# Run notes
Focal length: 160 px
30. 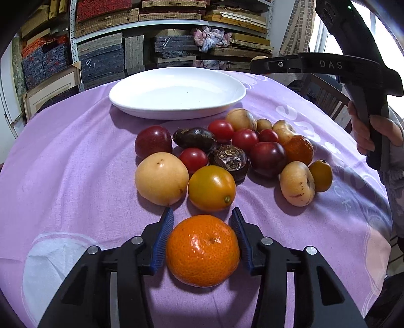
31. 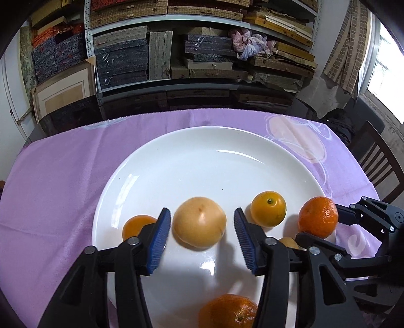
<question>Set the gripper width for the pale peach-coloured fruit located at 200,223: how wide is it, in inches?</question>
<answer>About 1.8 inches.</answer>
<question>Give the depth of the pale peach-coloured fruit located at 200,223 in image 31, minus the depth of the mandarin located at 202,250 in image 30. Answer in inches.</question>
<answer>1.7 inches.</answer>
